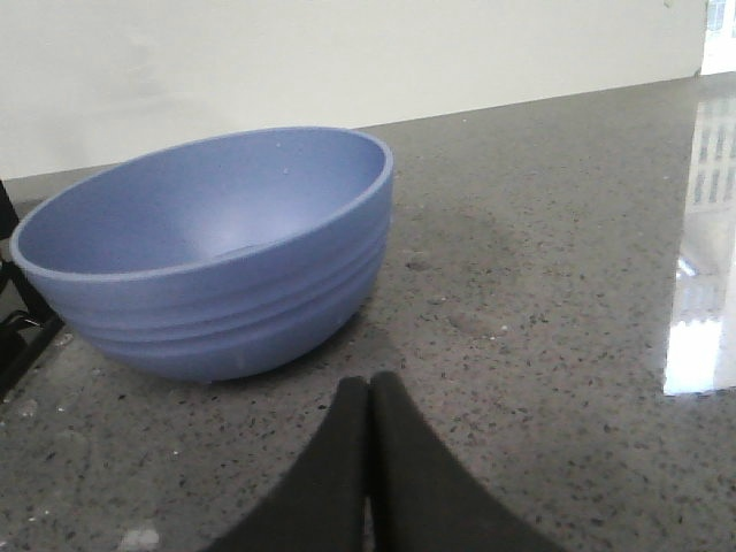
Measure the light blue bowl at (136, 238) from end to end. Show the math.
Real span ≈ 11.9 cm
Edge pixels: (46, 297), (389, 221)
Apparent span = √((389 - 46)² + (297 - 221)²) = 351 px
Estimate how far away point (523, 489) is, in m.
0.169
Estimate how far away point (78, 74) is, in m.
0.534
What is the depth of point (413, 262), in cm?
29.9
